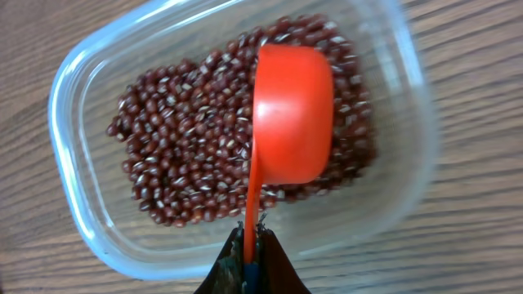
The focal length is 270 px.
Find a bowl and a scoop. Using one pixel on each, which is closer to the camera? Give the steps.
Bowl: at (173, 29), depth: about 19.0 cm
Scoop: at (292, 109), depth: about 9.3 cm
Compare the depths: 9.3 < 19.0
Answer: scoop
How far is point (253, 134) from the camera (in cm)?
9.5
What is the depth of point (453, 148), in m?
0.15
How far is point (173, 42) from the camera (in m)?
0.19
